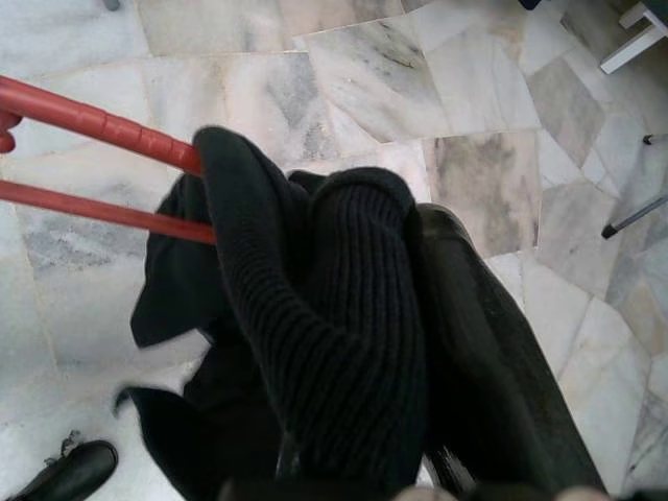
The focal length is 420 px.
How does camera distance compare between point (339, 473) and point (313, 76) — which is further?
point (313, 76)

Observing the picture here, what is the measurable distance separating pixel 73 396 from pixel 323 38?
862 millimetres

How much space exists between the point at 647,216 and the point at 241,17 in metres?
1.193

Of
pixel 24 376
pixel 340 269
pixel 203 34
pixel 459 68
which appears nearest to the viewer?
pixel 340 269

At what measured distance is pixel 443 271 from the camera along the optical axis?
6.5cm

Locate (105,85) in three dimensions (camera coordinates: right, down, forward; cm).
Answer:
(-42.2, -29.8, 77.6)

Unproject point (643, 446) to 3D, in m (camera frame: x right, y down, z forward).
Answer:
(0.725, 0.469, 0.990)

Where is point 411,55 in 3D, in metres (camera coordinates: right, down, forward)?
(0.191, -0.471, 1.042)

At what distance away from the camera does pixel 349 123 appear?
93.3cm

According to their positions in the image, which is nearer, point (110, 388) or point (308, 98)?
point (110, 388)

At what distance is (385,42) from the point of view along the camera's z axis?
3.367 feet

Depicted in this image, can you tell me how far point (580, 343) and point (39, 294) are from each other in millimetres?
1120

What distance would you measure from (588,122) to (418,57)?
552 mm

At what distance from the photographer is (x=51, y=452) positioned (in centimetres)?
61.8

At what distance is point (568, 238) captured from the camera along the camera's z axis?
106.8cm

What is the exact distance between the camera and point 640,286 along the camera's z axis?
111.2cm

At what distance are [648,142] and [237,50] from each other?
1203 mm

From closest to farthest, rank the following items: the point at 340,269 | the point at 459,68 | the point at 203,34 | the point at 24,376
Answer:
the point at 340,269 < the point at 24,376 < the point at 203,34 < the point at 459,68

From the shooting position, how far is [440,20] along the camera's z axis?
3.631 feet

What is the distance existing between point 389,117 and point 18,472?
92.5cm

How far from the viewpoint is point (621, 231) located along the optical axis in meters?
1.138

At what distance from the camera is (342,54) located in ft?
3.194

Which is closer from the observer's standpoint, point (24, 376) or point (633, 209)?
point (24, 376)
